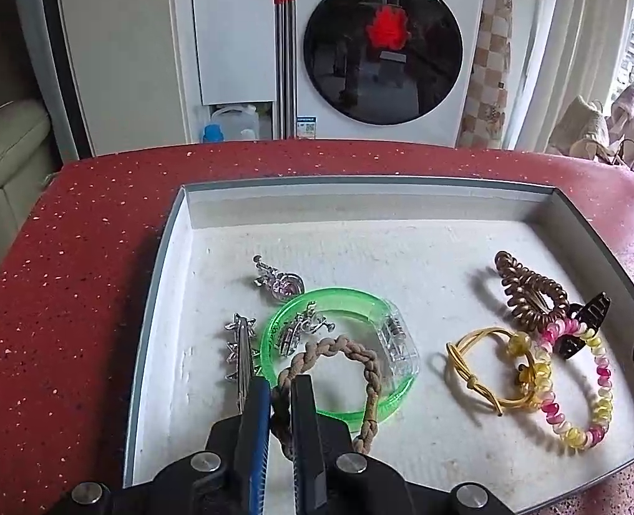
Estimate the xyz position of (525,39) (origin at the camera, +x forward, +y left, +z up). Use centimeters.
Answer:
(115.9, -82.2, 85.5)

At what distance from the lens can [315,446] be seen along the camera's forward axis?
0.275ft

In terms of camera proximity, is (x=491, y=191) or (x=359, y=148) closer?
(x=491, y=191)

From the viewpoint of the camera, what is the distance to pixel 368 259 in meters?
0.24

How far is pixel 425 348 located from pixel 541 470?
0.298 ft

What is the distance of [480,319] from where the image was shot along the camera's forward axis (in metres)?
0.21

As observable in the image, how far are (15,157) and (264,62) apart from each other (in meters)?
0.75

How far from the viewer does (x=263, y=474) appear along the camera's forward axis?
0.08 m

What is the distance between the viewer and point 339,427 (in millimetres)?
96

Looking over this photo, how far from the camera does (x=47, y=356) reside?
178mm

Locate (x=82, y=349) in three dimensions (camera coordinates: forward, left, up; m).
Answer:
(0.184, 0.132, -0.050)

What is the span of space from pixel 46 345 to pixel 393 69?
1.16 metres

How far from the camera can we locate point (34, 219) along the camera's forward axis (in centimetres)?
26.8

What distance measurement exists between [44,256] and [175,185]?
124 mm

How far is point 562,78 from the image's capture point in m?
0.93

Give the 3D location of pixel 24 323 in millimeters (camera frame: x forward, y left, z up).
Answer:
(193, 187, -39)

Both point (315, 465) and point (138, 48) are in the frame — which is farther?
point (138, 48)

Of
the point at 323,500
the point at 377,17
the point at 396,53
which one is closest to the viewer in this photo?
the point at 323,500

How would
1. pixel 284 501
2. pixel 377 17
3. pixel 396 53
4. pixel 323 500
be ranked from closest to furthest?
pixel 323 500 → pixel 284 501 → pixel 377 17 → pixel 396 53

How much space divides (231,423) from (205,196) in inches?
6.97

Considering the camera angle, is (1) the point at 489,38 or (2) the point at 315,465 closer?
(2) the point at 315,465

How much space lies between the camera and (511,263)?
0.21 metres

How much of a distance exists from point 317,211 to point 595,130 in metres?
0.80
